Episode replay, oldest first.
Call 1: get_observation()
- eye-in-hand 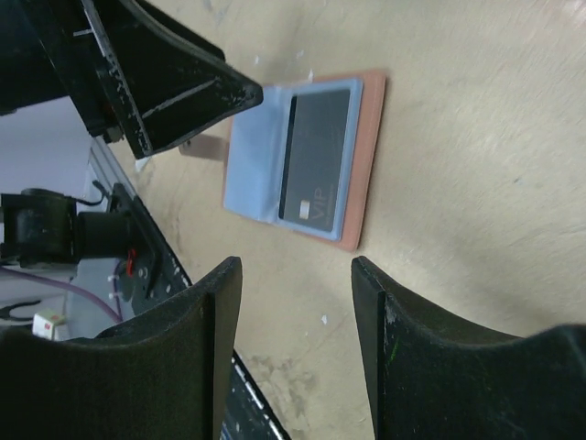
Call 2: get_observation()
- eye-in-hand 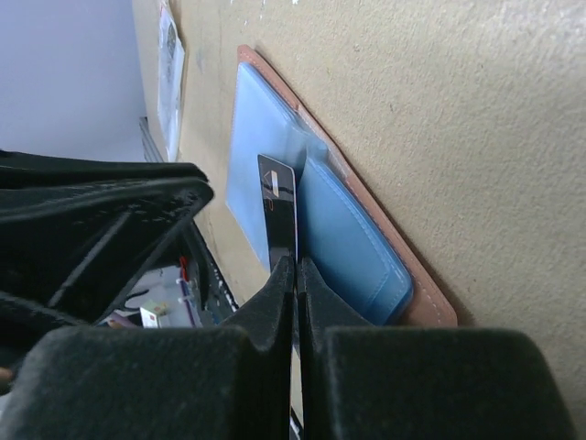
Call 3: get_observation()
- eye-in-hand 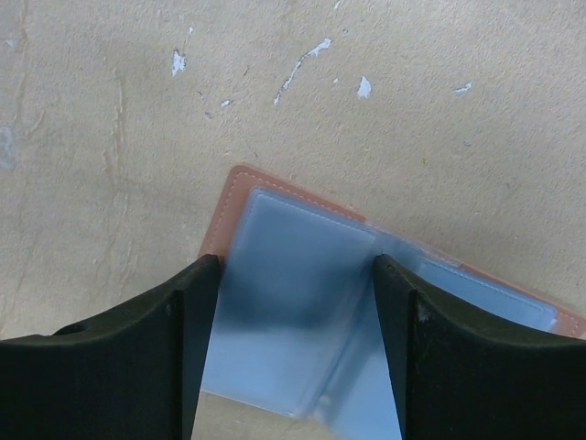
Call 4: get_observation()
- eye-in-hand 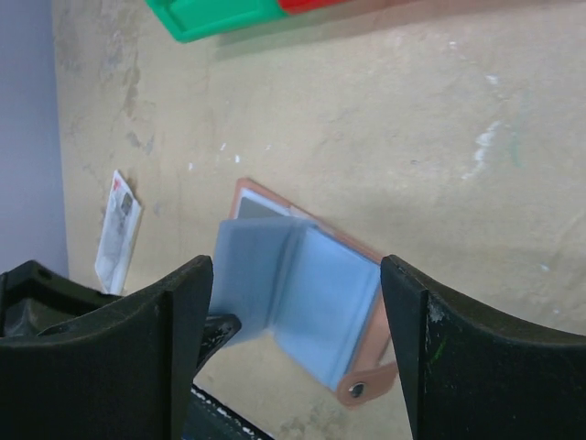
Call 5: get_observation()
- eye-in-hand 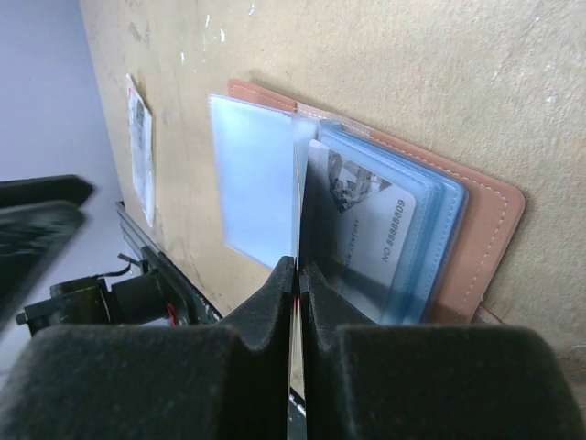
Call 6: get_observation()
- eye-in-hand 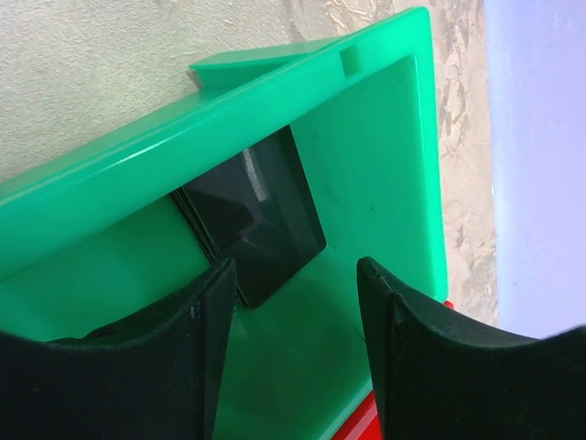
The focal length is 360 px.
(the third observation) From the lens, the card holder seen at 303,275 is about 15 centimeters away.
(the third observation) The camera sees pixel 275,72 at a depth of 13 centimeters.
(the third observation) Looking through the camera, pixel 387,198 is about 15 centimeters away.
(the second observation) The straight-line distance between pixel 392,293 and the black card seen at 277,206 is 7 centimeters.
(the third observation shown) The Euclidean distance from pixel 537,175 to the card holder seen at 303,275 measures 10 centimeters.
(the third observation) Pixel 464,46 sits 13 centimeters from the camera.
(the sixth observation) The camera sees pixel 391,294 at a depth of 10 centimeters.
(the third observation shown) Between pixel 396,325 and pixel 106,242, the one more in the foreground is pixel 396,325.
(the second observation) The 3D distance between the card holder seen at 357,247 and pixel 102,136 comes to 63 centimeters.
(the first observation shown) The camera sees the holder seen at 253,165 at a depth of 28 centimeters.
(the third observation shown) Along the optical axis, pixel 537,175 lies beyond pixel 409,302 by 4 centimeters.
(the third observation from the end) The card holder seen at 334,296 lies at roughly 23 centimeters from the camera.
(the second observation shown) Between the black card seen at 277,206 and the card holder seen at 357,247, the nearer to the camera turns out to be the card holder.
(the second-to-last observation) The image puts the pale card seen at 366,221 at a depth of 13 centimeters.
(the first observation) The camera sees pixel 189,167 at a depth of 38 centimeters.
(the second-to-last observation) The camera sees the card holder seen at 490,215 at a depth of 11 centimeters.
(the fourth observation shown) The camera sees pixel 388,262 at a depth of 14 centimeters.
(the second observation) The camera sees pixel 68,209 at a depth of 13 centimeters.
